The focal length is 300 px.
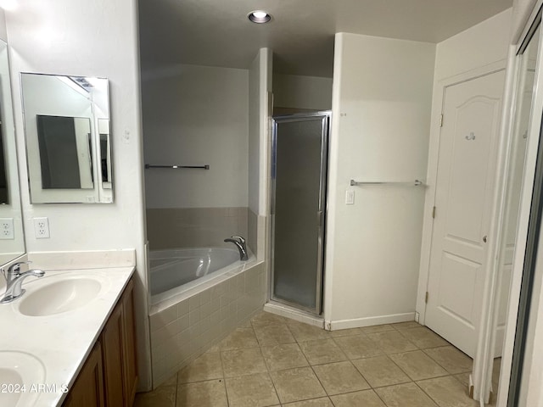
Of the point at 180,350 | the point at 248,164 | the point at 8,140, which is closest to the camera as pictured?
the point at 8,140

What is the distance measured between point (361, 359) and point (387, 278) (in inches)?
28.7

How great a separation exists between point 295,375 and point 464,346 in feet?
4.31

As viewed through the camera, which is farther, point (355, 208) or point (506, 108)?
point (355, 208)

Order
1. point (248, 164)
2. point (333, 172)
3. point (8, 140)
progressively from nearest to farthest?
point (8, 140) → point (333, 172) → point (248, 164)

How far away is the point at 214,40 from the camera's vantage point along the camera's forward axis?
7.92 ft

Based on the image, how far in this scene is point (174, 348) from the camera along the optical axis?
1957 mm

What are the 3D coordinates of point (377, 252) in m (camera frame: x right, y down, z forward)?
(0.90, 0.42, 2.54)

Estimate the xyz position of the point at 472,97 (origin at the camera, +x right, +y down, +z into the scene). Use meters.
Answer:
(1.43, -0.76, 2.12)

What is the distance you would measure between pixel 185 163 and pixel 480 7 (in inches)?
106

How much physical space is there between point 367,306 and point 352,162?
1261 millimetres

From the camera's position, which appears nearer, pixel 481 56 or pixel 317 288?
pixel 481 56

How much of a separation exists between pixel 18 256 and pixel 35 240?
0.10 m

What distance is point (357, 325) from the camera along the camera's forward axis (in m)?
2.59

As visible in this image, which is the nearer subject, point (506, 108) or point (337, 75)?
point (506, 108)

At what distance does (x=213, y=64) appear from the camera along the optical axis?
303 centimetres

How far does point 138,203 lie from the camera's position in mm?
1704

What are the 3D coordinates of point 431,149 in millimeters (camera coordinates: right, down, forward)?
(1333, -449, 2475)

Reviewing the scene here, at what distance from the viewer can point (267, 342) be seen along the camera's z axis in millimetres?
2340

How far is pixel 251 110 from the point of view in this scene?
3.10m

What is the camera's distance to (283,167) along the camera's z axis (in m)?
2.74

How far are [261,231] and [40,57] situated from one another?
194 centimetres

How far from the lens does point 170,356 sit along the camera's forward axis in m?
1.94
